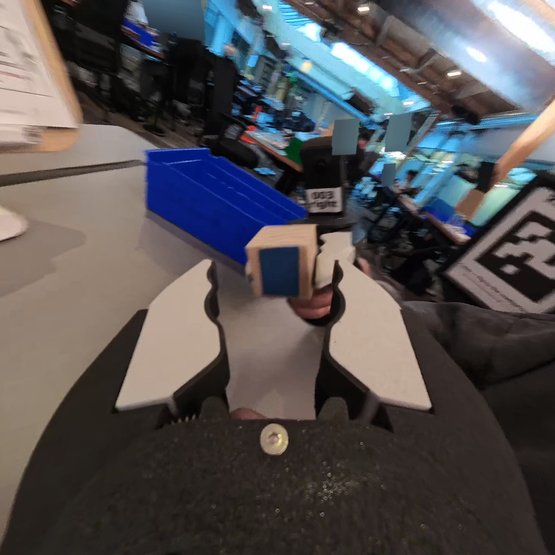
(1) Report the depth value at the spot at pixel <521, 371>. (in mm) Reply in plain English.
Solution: Relative to the camera, the spot at pixel <521, 371> sits at a depth of 318 mm.
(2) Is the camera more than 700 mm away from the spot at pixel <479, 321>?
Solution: No
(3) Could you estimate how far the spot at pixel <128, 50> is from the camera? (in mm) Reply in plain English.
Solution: Along the camera's viewing axis, the spot at pixel <128, 50> is 4314 mm out.
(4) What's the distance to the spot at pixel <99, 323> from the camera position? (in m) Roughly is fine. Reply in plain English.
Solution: The spot at pixel <99, 323> sits 0.25 m from the camera.
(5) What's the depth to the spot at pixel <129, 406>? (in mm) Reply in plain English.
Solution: The spot at pixel <129, 406> appears at a camera distance of 59 mm.
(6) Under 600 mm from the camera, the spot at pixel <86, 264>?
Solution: Yes
